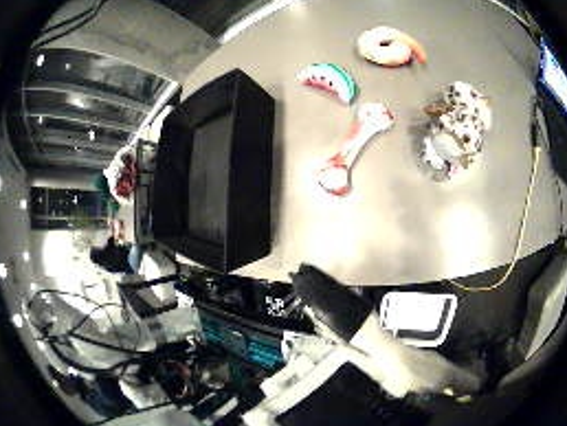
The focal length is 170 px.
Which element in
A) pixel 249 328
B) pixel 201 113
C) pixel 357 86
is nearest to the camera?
pixel 357 86

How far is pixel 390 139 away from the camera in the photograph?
0.250 meters

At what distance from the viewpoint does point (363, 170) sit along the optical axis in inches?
11.05

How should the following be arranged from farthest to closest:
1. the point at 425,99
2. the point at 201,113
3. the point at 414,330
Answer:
the point at 414,330 > the point at 201,113 > the point at 425,99

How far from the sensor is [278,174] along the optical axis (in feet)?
1.231

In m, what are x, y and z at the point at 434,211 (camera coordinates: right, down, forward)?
(0.257, 0.003, 0.217)

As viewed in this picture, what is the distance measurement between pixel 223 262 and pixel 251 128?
0.275m

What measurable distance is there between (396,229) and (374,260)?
0.227ft

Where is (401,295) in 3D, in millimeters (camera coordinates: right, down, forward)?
(597, 439, 683)

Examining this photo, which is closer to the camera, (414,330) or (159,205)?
(159,205)

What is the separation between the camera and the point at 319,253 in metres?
0.331

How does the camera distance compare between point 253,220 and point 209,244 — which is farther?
point 209,244

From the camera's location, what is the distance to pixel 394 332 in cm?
67.2

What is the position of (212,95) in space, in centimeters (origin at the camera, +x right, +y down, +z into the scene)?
(-18.8, -29.8, 34.3)

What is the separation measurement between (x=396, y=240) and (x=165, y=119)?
2.345 feet

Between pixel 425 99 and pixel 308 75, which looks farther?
pixel 308 75

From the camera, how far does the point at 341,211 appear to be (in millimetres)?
306

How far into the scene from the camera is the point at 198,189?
1.714ft

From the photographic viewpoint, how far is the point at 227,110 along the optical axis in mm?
427

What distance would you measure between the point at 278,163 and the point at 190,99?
1.013 feet

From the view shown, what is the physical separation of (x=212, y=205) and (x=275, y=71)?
17.38 inches

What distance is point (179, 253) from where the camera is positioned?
1.159 ft

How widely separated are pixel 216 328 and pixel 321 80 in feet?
2.338
